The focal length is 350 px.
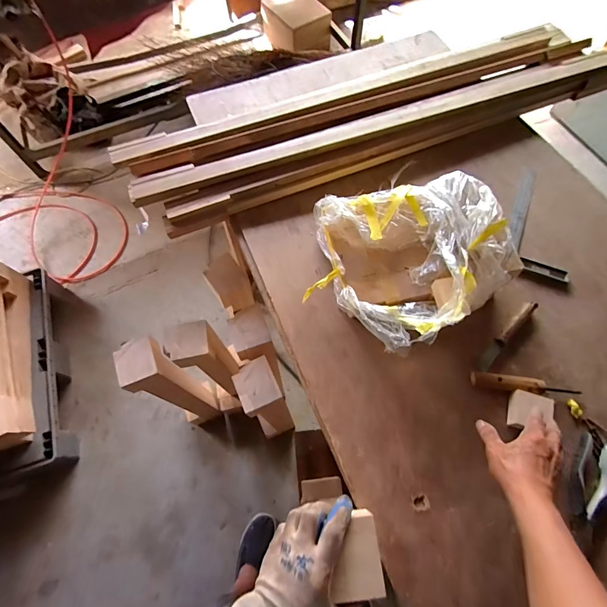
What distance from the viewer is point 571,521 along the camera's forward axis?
537 millimetres

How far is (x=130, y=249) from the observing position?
5.290 feet

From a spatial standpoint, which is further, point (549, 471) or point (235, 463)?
point (235, 463)

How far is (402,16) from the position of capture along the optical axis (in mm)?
2034

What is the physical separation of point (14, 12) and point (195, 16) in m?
1.424

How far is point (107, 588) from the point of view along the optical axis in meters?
1.093

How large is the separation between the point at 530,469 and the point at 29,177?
7.620 feet

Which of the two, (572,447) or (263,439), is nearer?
(572,447)

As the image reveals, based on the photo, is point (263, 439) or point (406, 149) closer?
point (406, 149)

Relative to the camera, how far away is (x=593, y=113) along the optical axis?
150.0cm

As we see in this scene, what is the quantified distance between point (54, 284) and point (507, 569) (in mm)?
1781

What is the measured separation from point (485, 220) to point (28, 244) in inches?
75.05

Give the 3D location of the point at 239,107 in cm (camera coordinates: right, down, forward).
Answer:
(-17.3, -52.7, 94.3)

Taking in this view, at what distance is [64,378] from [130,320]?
0.317 metres

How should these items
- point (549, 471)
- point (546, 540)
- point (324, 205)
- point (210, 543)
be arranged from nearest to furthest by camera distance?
point (546, 540)
point (549, 471)
point (324, 205)
point (210, 543)

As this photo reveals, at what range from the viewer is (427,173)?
0.833m

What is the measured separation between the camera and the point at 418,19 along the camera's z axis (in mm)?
1963

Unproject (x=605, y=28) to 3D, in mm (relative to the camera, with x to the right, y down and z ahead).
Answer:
(1294, -1181, 1509)

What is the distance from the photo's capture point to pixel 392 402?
62.8cm

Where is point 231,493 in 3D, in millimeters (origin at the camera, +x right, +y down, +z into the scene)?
(-248, 657, 1218)

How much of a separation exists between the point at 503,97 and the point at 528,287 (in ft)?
1.572

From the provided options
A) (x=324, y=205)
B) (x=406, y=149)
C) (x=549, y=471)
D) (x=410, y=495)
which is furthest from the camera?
(x=406, y=149)

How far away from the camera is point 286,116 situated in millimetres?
880
